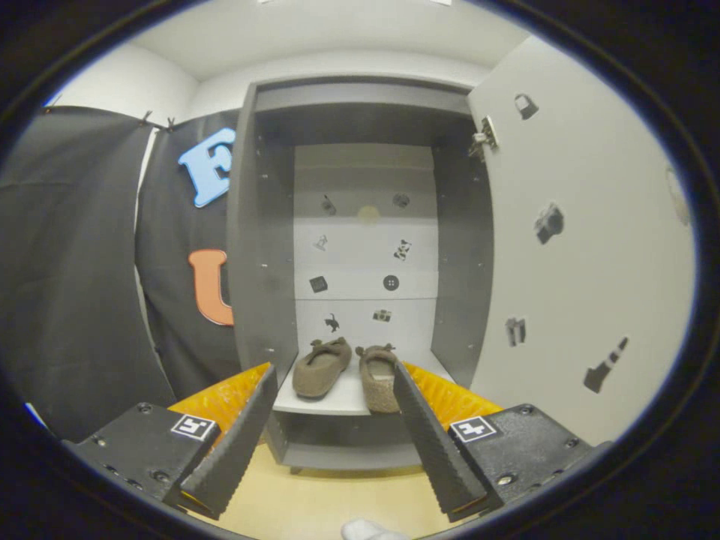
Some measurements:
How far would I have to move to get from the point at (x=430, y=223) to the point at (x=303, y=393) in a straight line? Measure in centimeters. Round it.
approximately 52 cm
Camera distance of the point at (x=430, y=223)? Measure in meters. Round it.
approximately 0.59 m
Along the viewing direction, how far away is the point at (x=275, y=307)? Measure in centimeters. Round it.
approximately 44 cm
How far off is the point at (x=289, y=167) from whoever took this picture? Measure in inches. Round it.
approximately 21 in
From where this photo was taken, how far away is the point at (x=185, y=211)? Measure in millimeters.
approximately 671 mm
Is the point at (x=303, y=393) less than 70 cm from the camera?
yes
